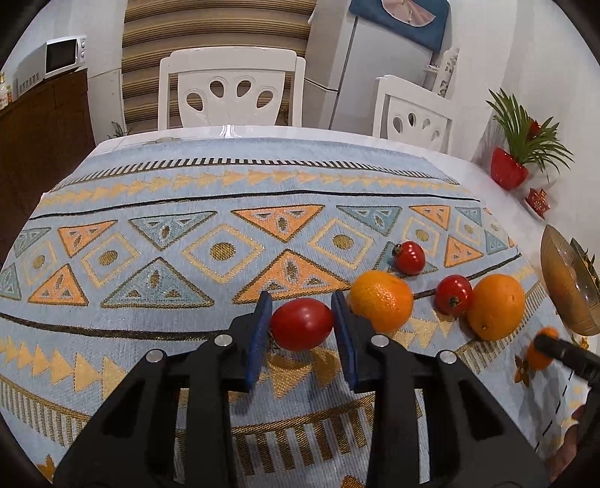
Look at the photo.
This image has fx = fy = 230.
Q: Could you estimate how far point (245, 188) is from the camera? Reply in plain English.
A: That's 0.223 m.
Q: Note to self: check how much farther the small tomato at (453, 294) is from the camera than point (254, 409). Reply in plain English.
A: 0.051 m.
Q: Not the pixel distance, the real one: how far is point (254, 409) from the small tomato at (453, 294)? Reply in plain English.
A: Around 0.161 m.
Q: More than 2 m between the camera and point (331, 115)? Answer yes or no.
A: No.
Q: What's the camera depth reading for point (156, 76)? Reply in plain English.
A: Approximately 1.036 m.
Q: Check which of point (358, 360) and point (464, 145) is farther from the camera. Reply in plain English.
A: I'd go with point (464, 145).
Q: distance camera point (434, 336)
Reply in plain English.
A: Around 0.147 m.
